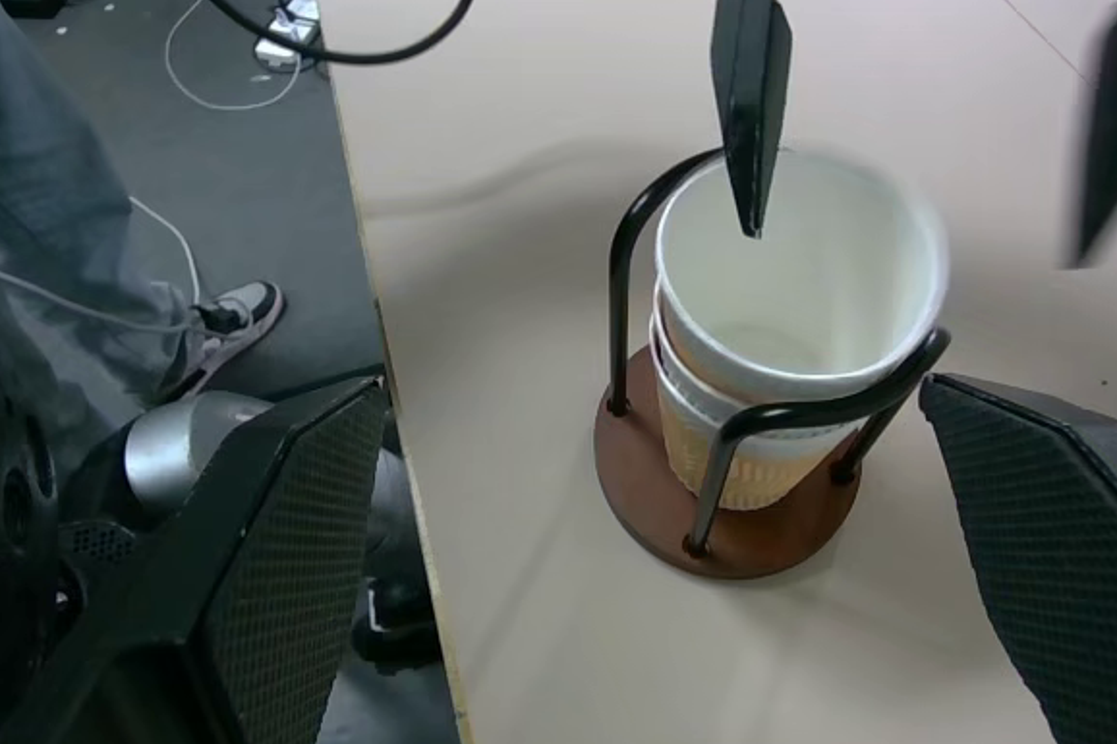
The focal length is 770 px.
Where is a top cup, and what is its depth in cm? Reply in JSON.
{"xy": [804, 312], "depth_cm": 24.1}
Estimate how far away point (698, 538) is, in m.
0.261
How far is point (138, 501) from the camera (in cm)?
41.1
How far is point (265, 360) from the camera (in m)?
1.140
